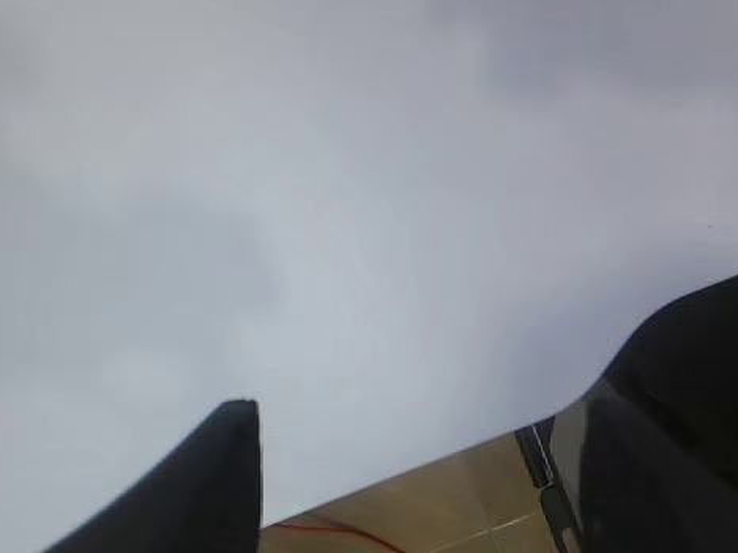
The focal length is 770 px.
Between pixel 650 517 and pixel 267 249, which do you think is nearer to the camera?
pixel 650 517

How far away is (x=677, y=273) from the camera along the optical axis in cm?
27.8

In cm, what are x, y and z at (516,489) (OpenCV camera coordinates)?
(20.2, 29.0, 106.4)

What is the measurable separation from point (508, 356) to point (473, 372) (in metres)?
0.014

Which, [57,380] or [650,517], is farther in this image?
[57,380]

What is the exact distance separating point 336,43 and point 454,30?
43 mm

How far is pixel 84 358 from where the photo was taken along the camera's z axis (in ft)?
1.006

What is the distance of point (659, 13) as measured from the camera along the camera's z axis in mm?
267

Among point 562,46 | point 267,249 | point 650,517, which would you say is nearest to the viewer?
point 650,517

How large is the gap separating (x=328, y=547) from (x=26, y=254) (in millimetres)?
892

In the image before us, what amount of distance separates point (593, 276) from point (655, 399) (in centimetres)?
5.1

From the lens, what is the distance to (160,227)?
297 millimetres

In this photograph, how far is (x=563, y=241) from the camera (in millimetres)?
281

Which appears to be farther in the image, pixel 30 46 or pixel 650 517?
pixel 30 46

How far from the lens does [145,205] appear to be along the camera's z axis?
296mm

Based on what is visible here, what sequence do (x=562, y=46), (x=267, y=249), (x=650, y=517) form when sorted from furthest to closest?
(x=267, y=249) → (x=562, y=46) → (x=650, y=517)

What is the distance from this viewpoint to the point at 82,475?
0.313 m

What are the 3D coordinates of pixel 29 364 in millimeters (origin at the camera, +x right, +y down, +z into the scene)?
(-131, 34, 309)

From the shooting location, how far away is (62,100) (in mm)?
295

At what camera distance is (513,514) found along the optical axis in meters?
1.070

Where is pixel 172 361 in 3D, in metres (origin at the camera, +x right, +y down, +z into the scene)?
(-0.075, 0.032, 0.303)

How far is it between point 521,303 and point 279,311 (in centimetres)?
9.1

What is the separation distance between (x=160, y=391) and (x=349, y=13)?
6.28 inches
